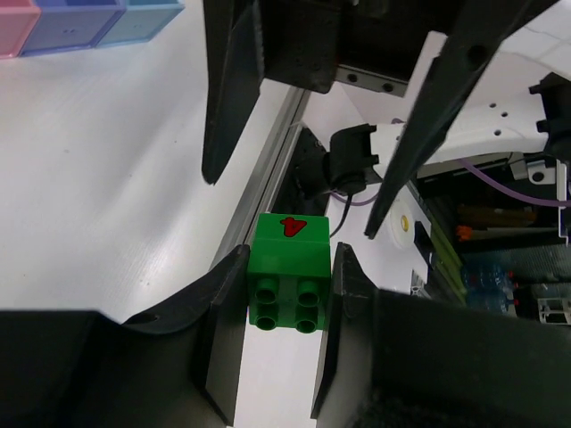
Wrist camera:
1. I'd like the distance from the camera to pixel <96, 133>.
About 13.8 in.
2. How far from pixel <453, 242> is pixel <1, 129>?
About 167.8 in.
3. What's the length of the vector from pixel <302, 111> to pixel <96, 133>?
About 14.6 in.
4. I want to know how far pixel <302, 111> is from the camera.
About 24.8 in.
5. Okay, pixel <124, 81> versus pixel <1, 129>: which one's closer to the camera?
Pixel <1, 129>.
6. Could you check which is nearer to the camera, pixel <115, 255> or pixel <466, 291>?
Pixel <115, 255>.
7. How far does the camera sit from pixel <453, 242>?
About 155.8 in.
